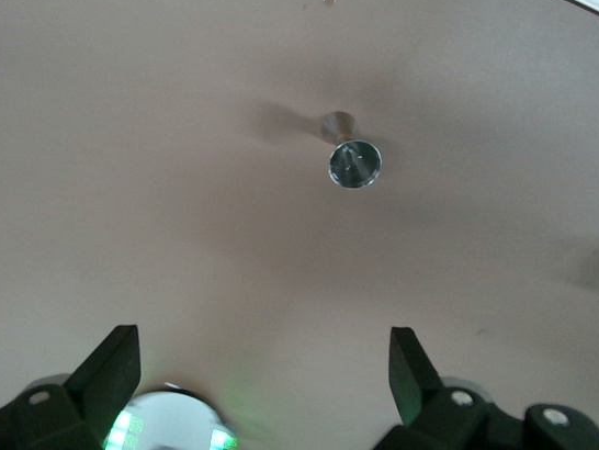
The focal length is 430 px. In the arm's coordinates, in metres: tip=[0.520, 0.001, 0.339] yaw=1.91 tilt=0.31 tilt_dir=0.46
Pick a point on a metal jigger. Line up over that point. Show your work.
Metal jigger: at (357, 161)
Going straight down, the gripper lands at: (269, 130)
Offset right in the image ≈ 0.080 m
Offset up in the image ≈ -0.003 m
Image right, in the arm's axes = (cos(yaw), sin(yaw)) = (cos(1.91), sin(1.91)) = (-0.333, 0.943)
Image up, in the arm's axes = (-sin(yaw), cos(yaw)) = (-0.943, -0.333)
Move = offset right × image right + offset up × image up = 0.080 × (-0.333, 0.943) + (-0.003) × (-0.943, -0.333) = (-0.024, 0.076) m
New position = tip + move = (0.520, 0.001) + (-0.024, 0.076) = (0.496, 0.077) m
Distance to move = √((-0.024)² + 0.076²) = 0.080 m
Already lined up (within 0.02 m)? 0.080 ≥ 0.02, so no
